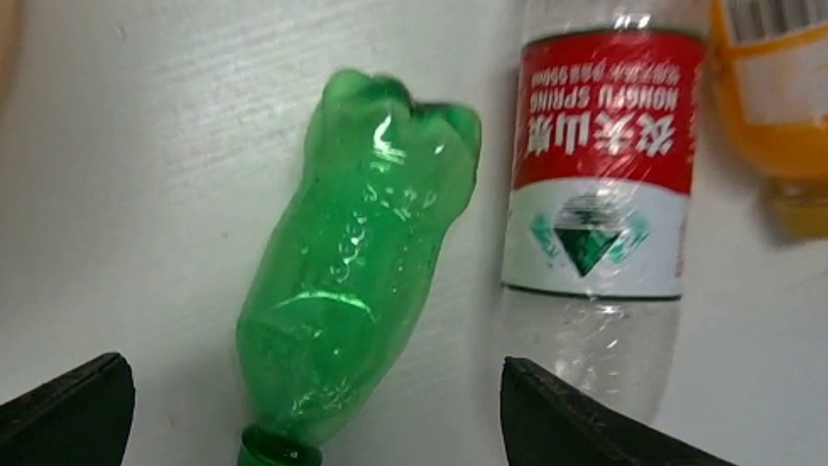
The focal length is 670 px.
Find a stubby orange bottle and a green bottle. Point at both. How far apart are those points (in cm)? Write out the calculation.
Stubby orange bottle: pixel (798, 16), depth ≈ 21.6 cm
Green bottle: pixel (343, 277), depth ≈ 21.9 cm
Difference across the image ≈ 17.3 cm
Depth difference = 21.9 − 21.6 = 0.3 cm
Distance = √(difference across the image² + depth difference²) = √(17.3² + 0.3²) = 17.3 cm
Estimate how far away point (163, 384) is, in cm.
26.8
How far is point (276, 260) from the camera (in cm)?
23.0
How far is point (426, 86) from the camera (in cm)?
26.6
